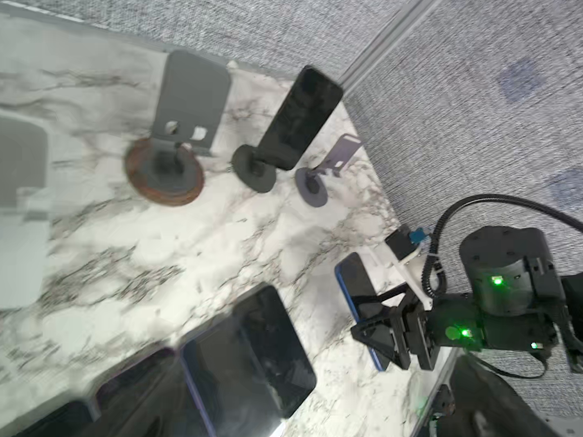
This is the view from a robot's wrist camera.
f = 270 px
Is the spot at pixel x=160, y=344 nearer than 200 millimetres to the camera or not? -> nope
please estimate depth for the spot at pixel x=165, y=235
Give it in mm. No need to be exact. -> Around 348 millimetres.
If you stretched a string from the spot at pixel x=390, y=25 straight to the spot at pixel x=351, y=11, how long would it be (mm)? No need to be exact. -> Best guess: 146 millimetres.
I need to know: is the spot at pixel x=560, y=65 over 350 millimetres from the camera? -> yep
distance camera the spot at pixel x=23, y=99
Give it in mm. No need to be exact. -> 317 millimetres from the camera.
